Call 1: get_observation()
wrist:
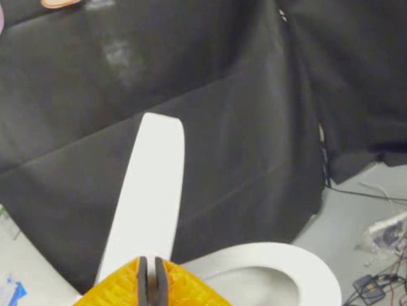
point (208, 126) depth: 0.749 m
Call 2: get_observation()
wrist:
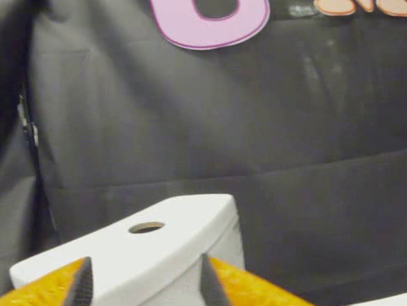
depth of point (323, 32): 0.511 m
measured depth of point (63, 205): 0.608 m
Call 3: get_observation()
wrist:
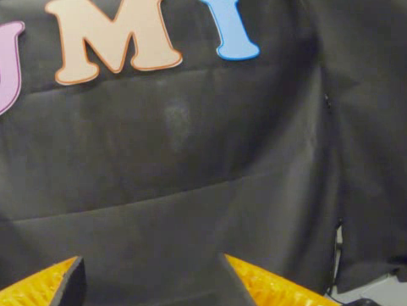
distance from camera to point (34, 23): 0.558 m
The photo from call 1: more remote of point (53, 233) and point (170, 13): Point (170, 13)
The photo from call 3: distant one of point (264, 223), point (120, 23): Point (264, 223)
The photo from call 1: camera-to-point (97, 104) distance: 0.575 m
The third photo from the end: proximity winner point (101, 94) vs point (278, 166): Point (101, 94)
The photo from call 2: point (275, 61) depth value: 0.530 m
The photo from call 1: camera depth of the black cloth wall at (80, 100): 0.553 m
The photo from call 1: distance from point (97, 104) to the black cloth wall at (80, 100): 0.038 m
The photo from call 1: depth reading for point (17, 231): 0.388 m
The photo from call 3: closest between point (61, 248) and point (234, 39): Point (61, 248)
